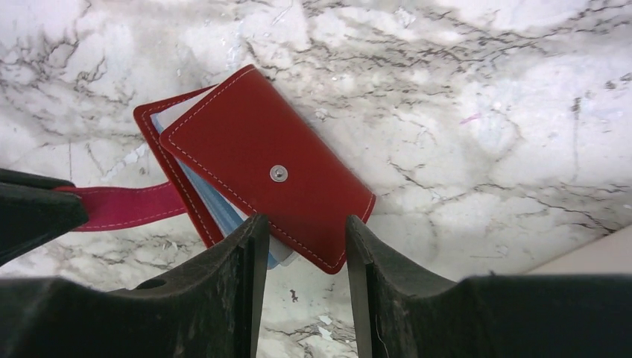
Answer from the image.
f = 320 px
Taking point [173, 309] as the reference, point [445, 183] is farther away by 5in.
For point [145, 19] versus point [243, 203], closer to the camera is point [243, 203].
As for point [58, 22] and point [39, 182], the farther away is point [58, 22].
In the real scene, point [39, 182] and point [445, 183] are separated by 8in, point to point.
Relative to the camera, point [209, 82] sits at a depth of 8in.
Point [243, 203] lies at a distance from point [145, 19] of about 6in.
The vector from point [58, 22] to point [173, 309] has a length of 11in.
